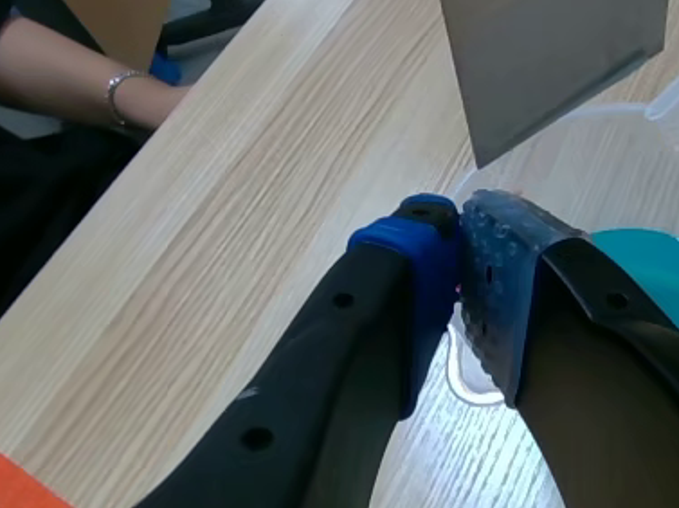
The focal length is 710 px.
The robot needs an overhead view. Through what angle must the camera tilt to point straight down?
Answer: ~42 deg
